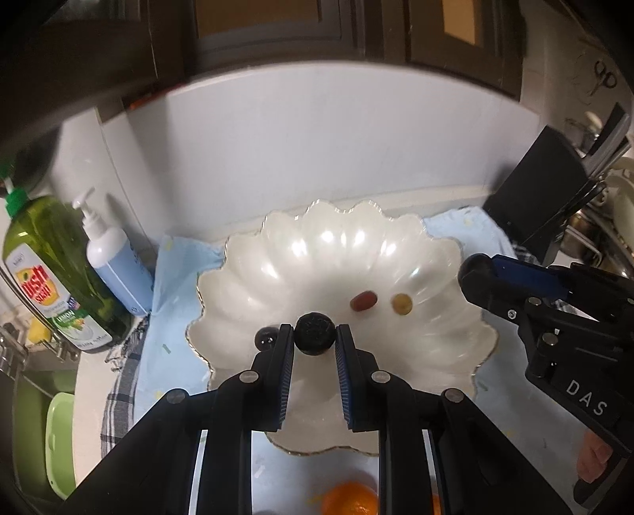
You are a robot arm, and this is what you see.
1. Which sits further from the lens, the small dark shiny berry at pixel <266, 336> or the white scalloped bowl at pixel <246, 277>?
Farther: the white scalloped bowl
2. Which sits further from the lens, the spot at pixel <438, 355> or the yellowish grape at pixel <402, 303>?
Farther: the yellowish grape at pixel <402, 303>
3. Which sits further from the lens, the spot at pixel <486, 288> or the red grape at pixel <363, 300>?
Farther: the red grape at pixel <363, 300>
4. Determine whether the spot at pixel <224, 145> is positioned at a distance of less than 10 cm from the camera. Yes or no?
no
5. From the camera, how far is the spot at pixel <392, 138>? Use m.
The camera is 0.28 m from the spot at pixel <392, 138>.
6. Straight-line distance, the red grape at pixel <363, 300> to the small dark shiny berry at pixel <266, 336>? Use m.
They're about 0.11 m apart.
